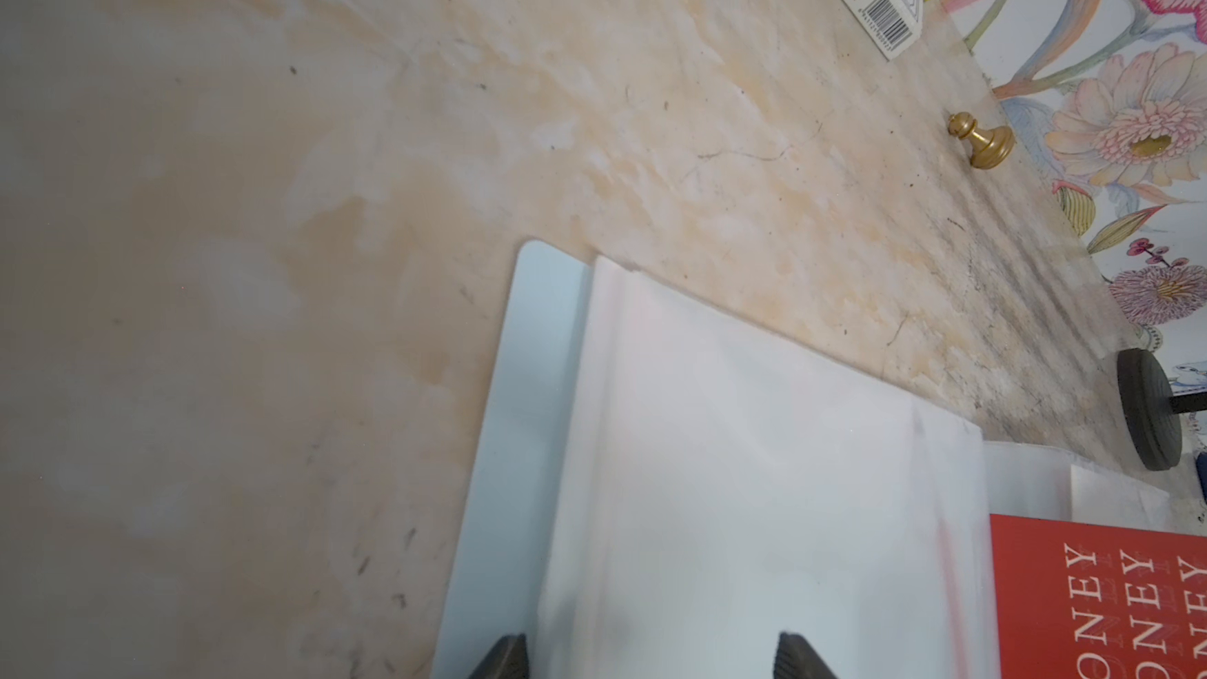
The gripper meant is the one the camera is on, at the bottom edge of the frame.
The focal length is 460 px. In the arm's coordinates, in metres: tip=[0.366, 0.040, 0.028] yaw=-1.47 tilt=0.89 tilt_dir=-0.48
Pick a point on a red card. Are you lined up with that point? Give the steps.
Red card: pixel (1160, 635)
Spot straight below the gripper: (611, 646)
Offset right in the picture ≈ 0.211 m
Offset up in the picture ≈ -0.014 m (measured in the arm's xy plane; from this camera angle, the point appears above the landing spot)
Picture right, in the arm's axes = (cos(yaw), sin(yaw)) = (cos(-1.47), sin(-1.47)) = (0.101, -0.995)
Picture up, in the arm's axes = (-sin(yaw), cos(yaw)) = (0.995, 0.101)
Move = offset right * picture right + offset up * picture up = 0.211 * (0.101, -0.995) + (-0.014) * (0.995, 0.101) = (0.007, -0.211) m
Target = tip + move = (0.366, 0.040) + (0.007, -0.211) = (0.373, -0.171) m
Length of the move = sqrt(0.007^2 + (-0.211)^2) = 0.211 m
Lined up (within 0.02 m)? 0.211 >= 0.02, so no
